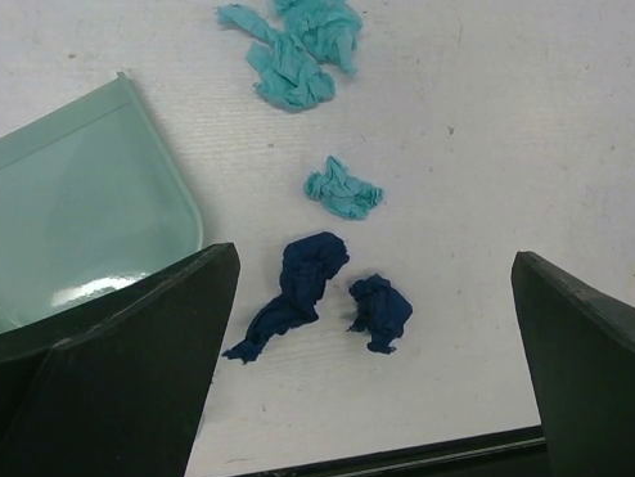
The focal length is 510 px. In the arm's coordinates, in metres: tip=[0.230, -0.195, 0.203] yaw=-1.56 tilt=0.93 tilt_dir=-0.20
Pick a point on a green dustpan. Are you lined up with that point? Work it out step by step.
Green dustpan: pixel (88, 205)
Going straight down, the gripper lands at: (308, 230)
Offset right in the image ≈ -0.131 m
Offset up in the image ≈ 0.015 m
Image right, in the arm's axes = (cos(yaw), sin(yaw)) = (cos(-1.56), sin(-1.56)) = (0.011, -1.000)
Image up, in the arm's axes = (-sin(yaw), cos(yaw)) = (1.000, 0.011)
Move = offset right · image right + offset up · image up = -0.131 · (0.011, -1.000) + 0.015 · (1.000, 0.011) = (0.014, 0.131) m
Target = tip + move = (0.230, -0.195) + (0.014, 0.131) = (0.244, -0.064) m
Distance to move = √(0.014² + 0.131²) = 0.132 m
Lined up (within 0.02 m)? 0.132 ≥ 0.02, so no
